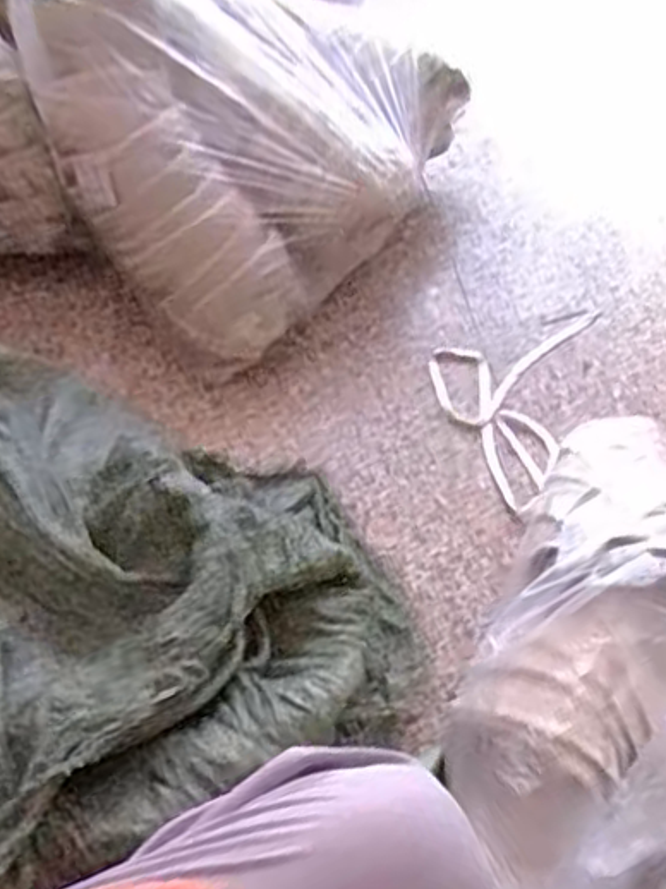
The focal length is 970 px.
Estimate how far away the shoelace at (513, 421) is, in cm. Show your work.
Endpoints: (597, 312), (518, 519)
Physical span ≈ 25.7 cm
Apparent span = √((597 - 518)² + (519 - 312)²) = 222 px
Depth = focal length × physical span / apparent span = 970 × 25.7 / 222 = 112.3 cm
